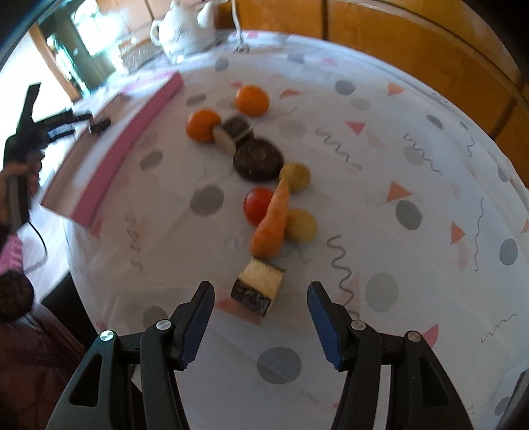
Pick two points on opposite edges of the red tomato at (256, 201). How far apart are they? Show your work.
Real size ≈ 3.0 cm
Opposite edges: (248, 223), (262, 186)
Size in pixels = √((262 - 248)² + (223 - 186)²) = 40 px
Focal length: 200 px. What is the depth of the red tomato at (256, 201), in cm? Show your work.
Distance = focal length · real size / size in pixels = 200 · 3.0 / 40 = 15.0 cm
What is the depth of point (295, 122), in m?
0.206
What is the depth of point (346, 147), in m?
0.186
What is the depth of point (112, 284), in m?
0.152
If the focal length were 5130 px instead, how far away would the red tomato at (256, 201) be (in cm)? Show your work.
Distance = focal length · real size / size in pixels = 5130 · 3.0 / 40 = 384.8 cm
